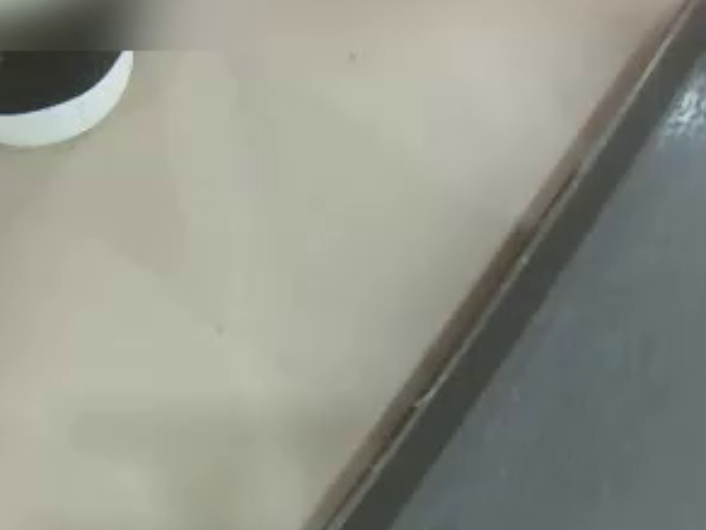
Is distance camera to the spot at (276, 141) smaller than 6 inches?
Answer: no
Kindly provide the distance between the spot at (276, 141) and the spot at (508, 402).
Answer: roughly 4.2 inches
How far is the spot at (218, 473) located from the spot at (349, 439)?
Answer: roughly 1.5 inches
